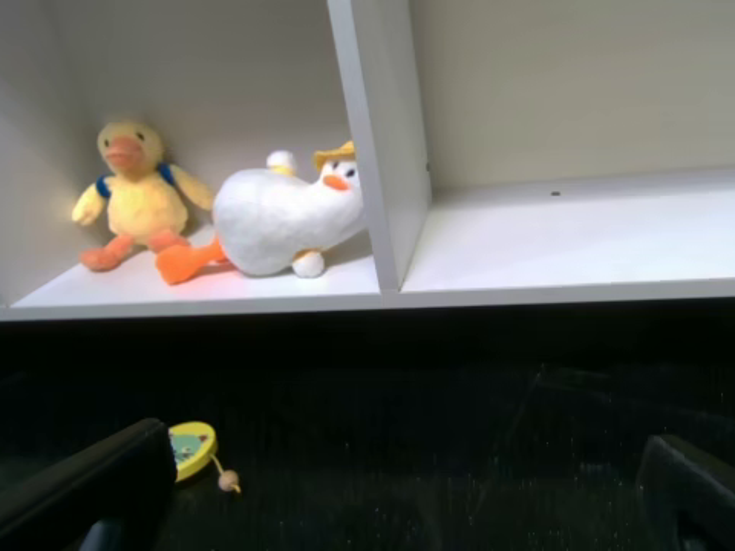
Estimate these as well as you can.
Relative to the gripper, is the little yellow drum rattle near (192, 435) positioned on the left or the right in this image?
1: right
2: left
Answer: 2
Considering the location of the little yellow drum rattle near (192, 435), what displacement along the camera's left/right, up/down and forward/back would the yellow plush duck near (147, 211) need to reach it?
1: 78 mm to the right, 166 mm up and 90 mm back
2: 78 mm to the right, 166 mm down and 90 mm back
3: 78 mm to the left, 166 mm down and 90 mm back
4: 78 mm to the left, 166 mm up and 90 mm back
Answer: 2
